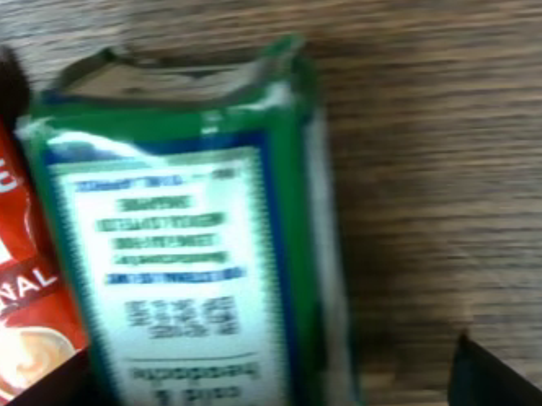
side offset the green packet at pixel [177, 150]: left 1.2 centimetres
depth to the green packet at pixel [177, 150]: 6.0 centimetres
